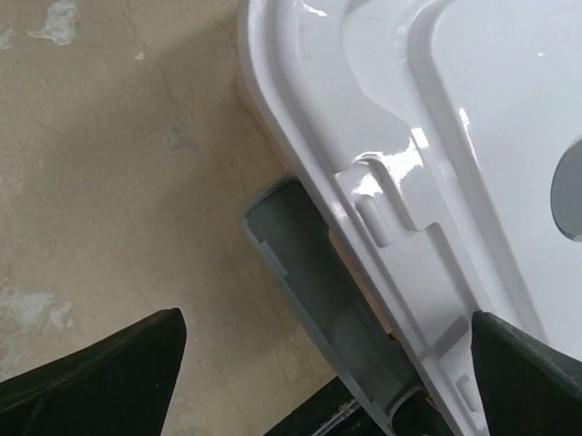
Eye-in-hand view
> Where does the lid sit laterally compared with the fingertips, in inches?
2.6 in to the right
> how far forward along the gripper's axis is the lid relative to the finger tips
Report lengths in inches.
1.6 in
